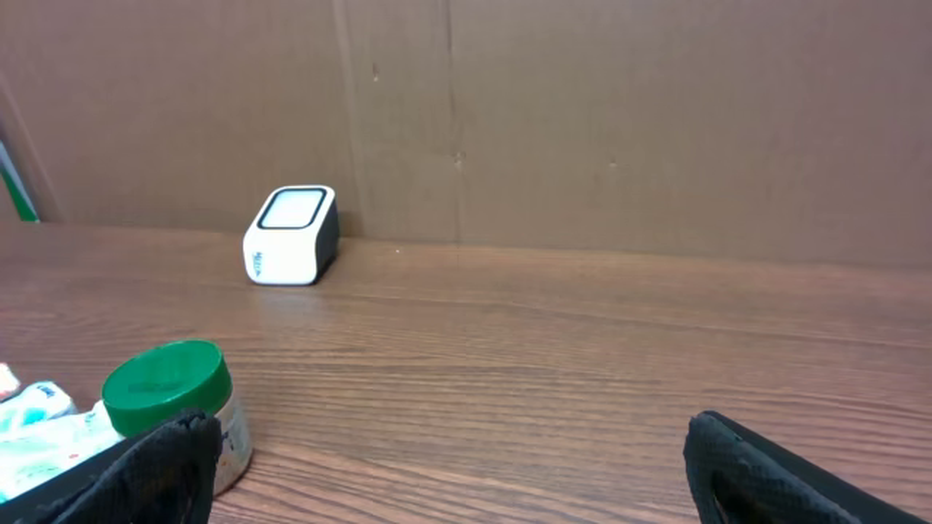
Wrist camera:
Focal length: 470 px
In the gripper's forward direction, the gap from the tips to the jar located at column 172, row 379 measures 6 inches.
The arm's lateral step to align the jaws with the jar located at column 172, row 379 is 7 inches to the left.
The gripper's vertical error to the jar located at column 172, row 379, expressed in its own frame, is 4 inches down.
